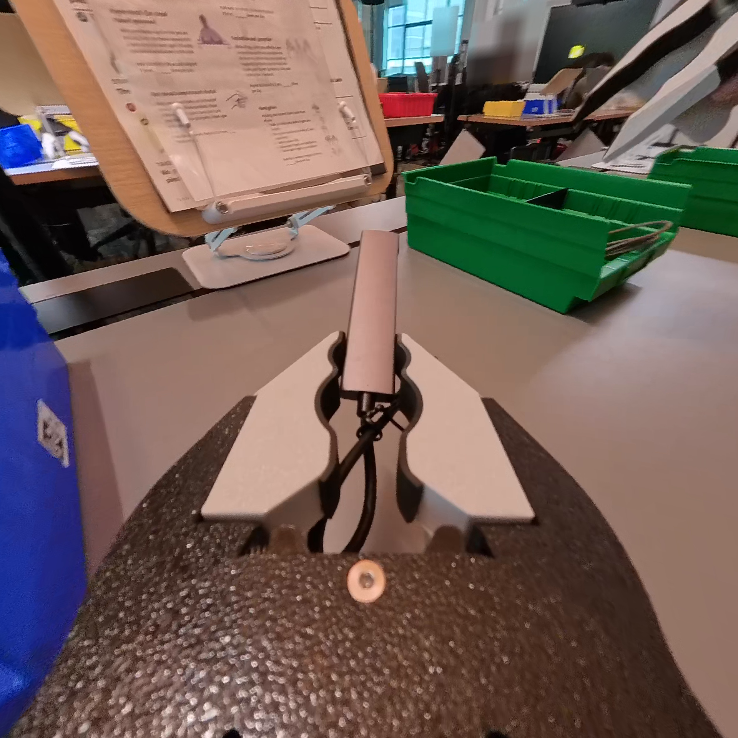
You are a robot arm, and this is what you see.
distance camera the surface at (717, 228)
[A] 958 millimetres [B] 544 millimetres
B
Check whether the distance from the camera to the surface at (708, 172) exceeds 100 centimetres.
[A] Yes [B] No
B
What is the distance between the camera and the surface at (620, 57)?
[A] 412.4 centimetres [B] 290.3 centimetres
A
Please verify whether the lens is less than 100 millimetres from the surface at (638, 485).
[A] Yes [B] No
B
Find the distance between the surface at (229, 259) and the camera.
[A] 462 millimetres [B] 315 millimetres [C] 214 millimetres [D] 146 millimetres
A
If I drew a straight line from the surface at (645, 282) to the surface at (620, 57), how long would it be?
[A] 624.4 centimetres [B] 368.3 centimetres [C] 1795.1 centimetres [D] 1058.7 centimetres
A
